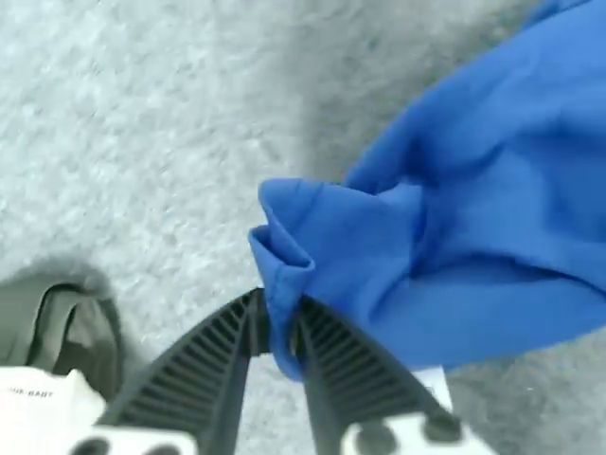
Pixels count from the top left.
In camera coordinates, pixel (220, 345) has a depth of 10cm.
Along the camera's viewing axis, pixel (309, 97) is 22cm out.
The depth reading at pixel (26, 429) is 22cm.
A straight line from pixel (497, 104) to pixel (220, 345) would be 15cm long.
